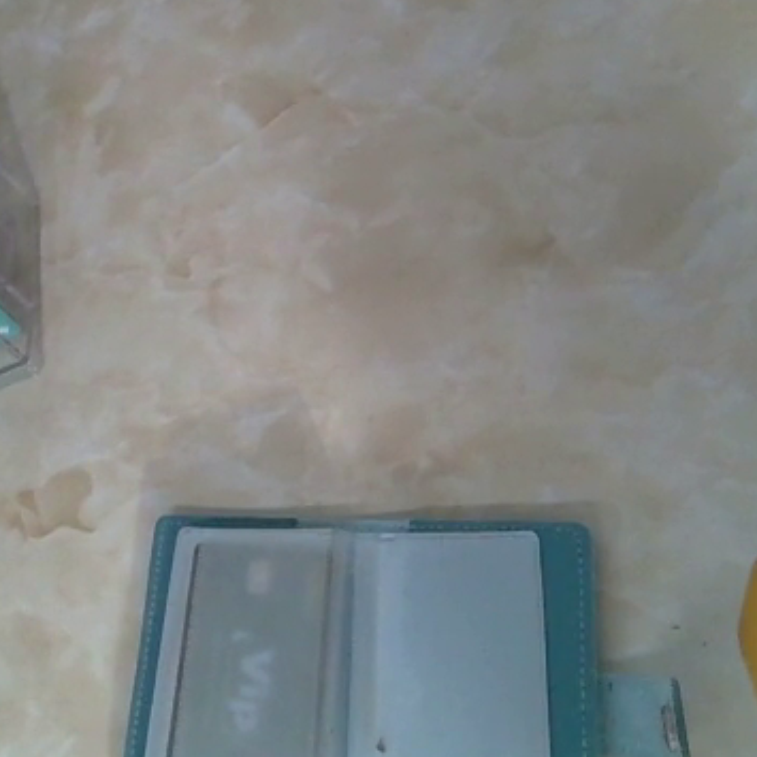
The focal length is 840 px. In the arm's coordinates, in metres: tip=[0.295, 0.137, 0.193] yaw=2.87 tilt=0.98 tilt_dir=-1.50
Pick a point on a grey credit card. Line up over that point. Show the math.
Grey credit card: at (252, 655)
Where the gripper would land: (599, 644)
Gap right in the image ≈ -0.110 m
Gap up in the image ≈ -0.001 m
Image right, in the arm's axes = (cos(yaw), sin(yaw)) = (cos(2.87), sin(2.87)) = (-0.963, 0.268)
Image up, in the arm's axes = (-sin(yaw), cos(yaw)) = (-0.268, -0.963)
Move = gap right · image right + gap up · image up = -0.110 · (-0.963, 0.268) + (-0.001) · (-0.268, -0.963) = (0.106, -0.029) m
Target = tip + move = (0.295, 0.137) + (0.106, -0.029) = (0.401, 0.108) m
Length of the move = √(0.106² + (-0.029)²) = 0.110 m
Lined up before moving (within 0.02 m)? 0.110 ≥ 0.02, so no
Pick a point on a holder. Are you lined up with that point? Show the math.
Holder: at (497, 645)
Where the gripper would land: (599, 644)
Gap right in the image ≈ -0.028 m
Gap up in the image ≈ 0.000 m
Image right, in the arm's axes = (cos(yaw), sin(yaw)) = (cos(2.87), sin(2.87)) = (-0.963, 0.268)
Image up, in the arm's axes = (-sin(yaw), cos(yaw)) = (-0.268, -0.963)
Move = gap right · image right + gap up · image up = -0.028 · (-0.963, 0.268) + 0.000 · (-0.268, -0.963) = (0.027, -0.008) m
Target = tip + move = (0.295, 0.137) + (0.027, -0.008) = (0.322, 0.129) m
Length of the move = √(0.027² + (-0.008)²) = 0.028 m
Lined up (within 0.02 m)? 0.028 ≥ 0.02, so no
